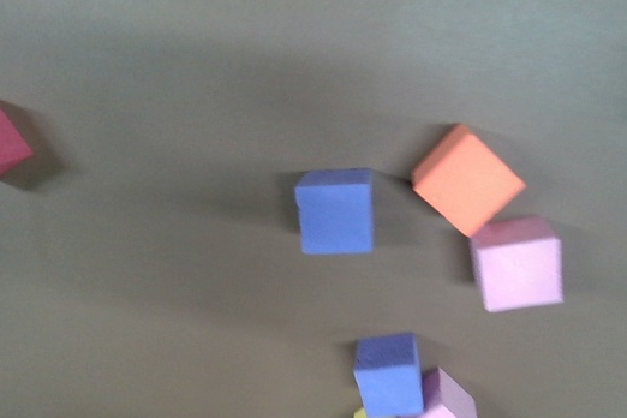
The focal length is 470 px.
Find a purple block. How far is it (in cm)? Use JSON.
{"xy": [515, 251], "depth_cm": 37.6}
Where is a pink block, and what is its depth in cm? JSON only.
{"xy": [449, 406], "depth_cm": 46.0}
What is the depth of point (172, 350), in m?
0.537
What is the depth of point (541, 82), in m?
0.372
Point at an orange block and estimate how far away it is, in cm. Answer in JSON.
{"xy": [463, 179], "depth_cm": 35.3}
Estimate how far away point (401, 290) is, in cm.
46.9
